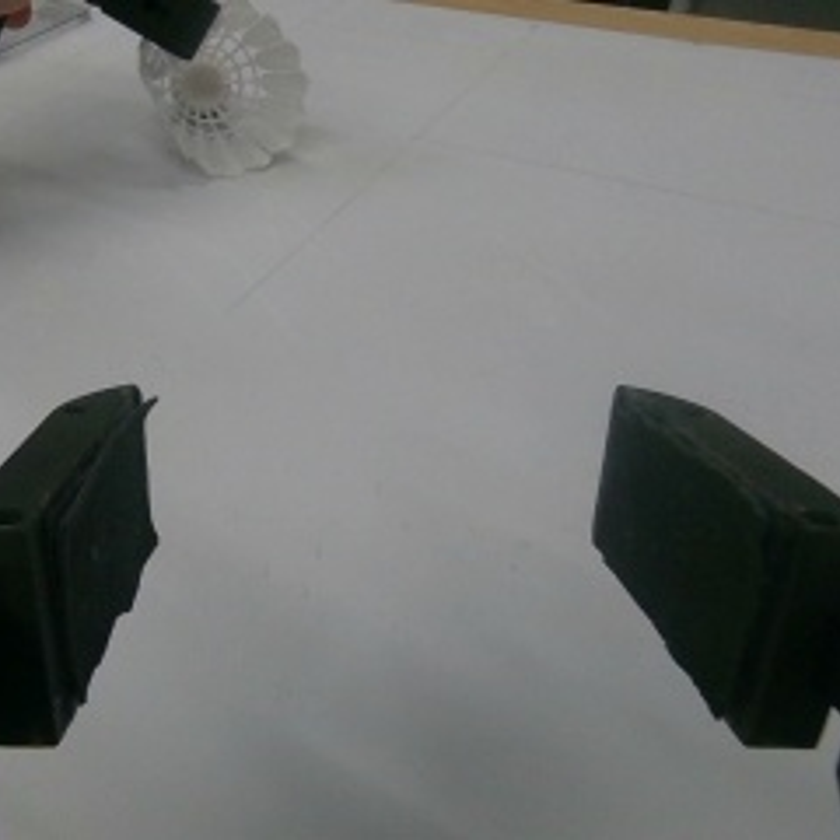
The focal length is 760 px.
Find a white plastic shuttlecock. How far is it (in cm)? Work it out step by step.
Location: (229, 96)
Endpoints: (164, 124), (299, 56)
Span in the image = sqrt((299 - 164)**2 + (124 - 56)**2) = 151 px
Physical span ~ 5.7 cm
Distance = focal length * physical span / span in the image = 760 * 5.7 / 151 = 28.7 cm
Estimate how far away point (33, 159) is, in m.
0.316
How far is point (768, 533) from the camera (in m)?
0.073
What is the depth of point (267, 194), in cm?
28.4
